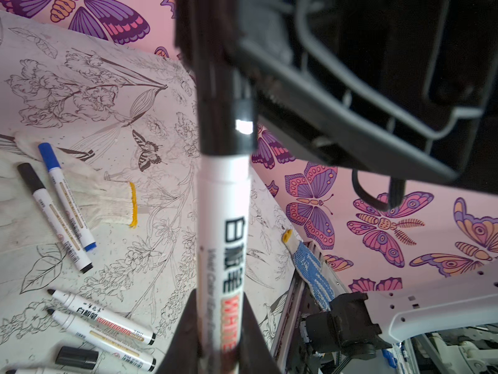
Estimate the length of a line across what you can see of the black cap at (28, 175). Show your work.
Real size ≈ 3.3 cm
Edges: (21, 163), (37, 189)
Size in pixels = √((37 - 21)² + (189 - 163)²) = 31 px
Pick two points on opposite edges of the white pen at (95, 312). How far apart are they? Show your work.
Real size ≈ 12.7 cm
Edges: (47, 290), (154, 340)
Size in pixels = √((154 - 47)² + (340 - 290)²) = 118 px
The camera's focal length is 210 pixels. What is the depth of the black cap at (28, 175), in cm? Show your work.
Depth = focal length × real size / size in pixels = 210 × 3.3 / 31 = 22.4 cm
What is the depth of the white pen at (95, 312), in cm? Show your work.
Depth = focal length × real size / size in pixels = 210 × 12.7 / 118 = 22.6 cm
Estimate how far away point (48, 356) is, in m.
0.195
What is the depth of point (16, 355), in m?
0.183
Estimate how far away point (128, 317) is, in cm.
25.4
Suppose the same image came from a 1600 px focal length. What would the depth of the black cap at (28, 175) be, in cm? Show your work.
Depth = focal length × real size / size in pixels = 1600 × 3.3 / 31 = 170.3 cm
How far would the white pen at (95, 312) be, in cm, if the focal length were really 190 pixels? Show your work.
Depth = focal length × real size / size in pixels = 190 × 12.7 / 118 = 20.4 cm
